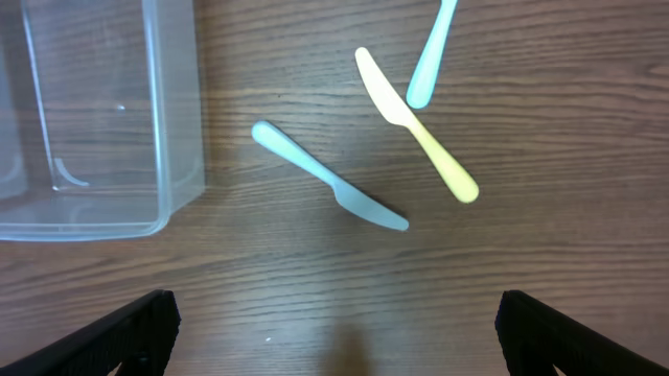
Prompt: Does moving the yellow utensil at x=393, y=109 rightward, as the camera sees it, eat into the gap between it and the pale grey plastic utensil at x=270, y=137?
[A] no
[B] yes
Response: [A] no

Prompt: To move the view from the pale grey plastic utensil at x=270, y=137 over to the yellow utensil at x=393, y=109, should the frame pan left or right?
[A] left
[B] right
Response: [B] right

